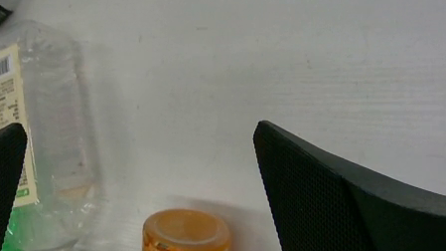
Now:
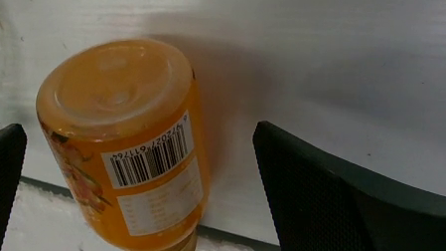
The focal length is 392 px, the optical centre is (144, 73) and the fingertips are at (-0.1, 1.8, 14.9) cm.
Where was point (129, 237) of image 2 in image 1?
out of view
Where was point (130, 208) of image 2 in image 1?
out of view
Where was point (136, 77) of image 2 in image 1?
[202, 227]
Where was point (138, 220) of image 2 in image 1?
out of view
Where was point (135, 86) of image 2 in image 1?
[202, 231]
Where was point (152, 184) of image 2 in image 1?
out of view
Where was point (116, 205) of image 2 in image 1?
out of view
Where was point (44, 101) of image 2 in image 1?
[151, 227]
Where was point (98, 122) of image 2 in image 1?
[186, 243]
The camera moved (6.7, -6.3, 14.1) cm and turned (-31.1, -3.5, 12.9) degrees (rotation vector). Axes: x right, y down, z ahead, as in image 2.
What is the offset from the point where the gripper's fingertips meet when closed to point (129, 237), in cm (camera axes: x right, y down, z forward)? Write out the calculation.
Match in image 1: out of view, so can't triangulate
Depth by eye ≈ 15.4 cm
Right of the camera = (x - centre x) * depth / focal length = (129 - 144) * 15.4 / 392 = -0.6 cm
Down from the camera = (y - centre y) * depth / focal length = (237 - 73) * 15.4 / 392 = 6.4 cm
Offset = (right, down, depth) - fingertips = (-0.6, 6.4, 15.4) - (-0.1, 1.8, 14.9) = (-0.5, 4.6, 0.5) cm
Is that point where the fingertips would close? no
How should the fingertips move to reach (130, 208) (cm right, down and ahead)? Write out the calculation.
Match in image 1: out of view, so can't triangulate
Depth by eye ≈ 14.5 cm
Right of the camera = (x - centre x) * depth / focal length = (130 - 144) * 14.5 / 392 = -0.5 cm
Down from the camera = (y - centre y) * depth / focal length = (208 - 73) * 14.5 / 392 = 5.0 cm
Offset = (right, down, depth) - fingertips = (-0.5, 5.0, 14.5) - (-0.1, 1.8, 14.9) = (-0.4, 3.2, -0.4) cm
Is that point where the fingertips would close? maybe
